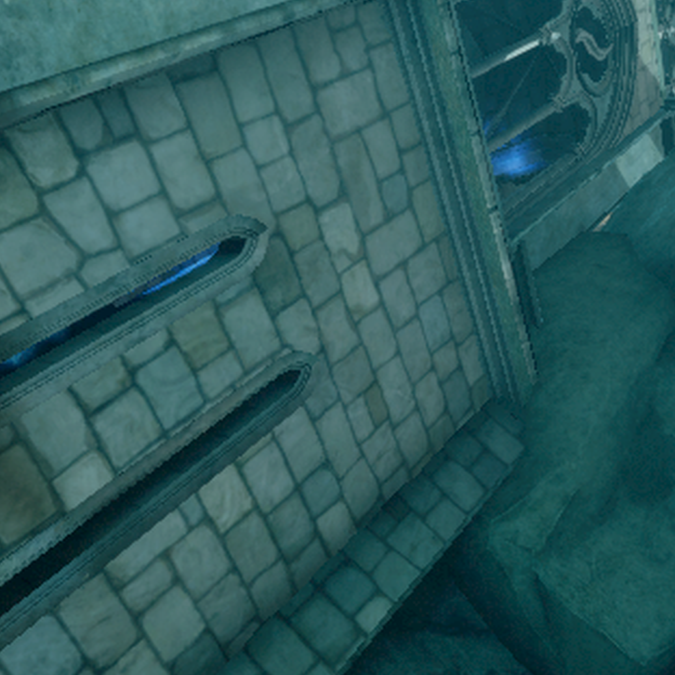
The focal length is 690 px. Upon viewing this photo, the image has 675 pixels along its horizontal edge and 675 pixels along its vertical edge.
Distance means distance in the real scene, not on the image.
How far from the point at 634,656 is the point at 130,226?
4.53 meters

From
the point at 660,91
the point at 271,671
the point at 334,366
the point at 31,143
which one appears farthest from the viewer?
the point at 660,91

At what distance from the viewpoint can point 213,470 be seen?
4.22m

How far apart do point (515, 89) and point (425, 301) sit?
748 cm

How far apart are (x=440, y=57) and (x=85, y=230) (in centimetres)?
304

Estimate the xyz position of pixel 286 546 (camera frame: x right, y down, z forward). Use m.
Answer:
(-0.35, 1.44, 4.67)

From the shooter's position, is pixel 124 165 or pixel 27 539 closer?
pixel 27 539

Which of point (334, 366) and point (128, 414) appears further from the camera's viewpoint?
point (334, 366)

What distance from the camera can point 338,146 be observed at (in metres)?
4.87

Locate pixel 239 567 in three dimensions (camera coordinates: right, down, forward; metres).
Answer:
(-0.63, 1.50, 4.40)

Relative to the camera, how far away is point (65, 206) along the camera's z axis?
3.57 m

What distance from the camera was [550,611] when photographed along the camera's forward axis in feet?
17.1

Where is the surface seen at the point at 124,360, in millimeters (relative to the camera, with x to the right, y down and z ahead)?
(-1165, 135, 3821)

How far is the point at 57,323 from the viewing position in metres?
3.56

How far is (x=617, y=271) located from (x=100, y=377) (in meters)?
5.91

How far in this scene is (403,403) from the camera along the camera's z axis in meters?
5.47

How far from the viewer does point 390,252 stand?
528cm

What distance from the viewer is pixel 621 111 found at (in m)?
9.84

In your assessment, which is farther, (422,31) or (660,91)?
(660,91)

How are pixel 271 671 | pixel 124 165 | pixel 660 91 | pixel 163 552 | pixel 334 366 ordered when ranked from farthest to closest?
pixel 660 91 > pixel 334 366 > pixel 271 671 > pixel 163 552 > pixel 124 165

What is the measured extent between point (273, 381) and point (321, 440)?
21.0 inches

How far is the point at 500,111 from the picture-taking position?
1171 cm

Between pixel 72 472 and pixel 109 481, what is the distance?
0.22 meters
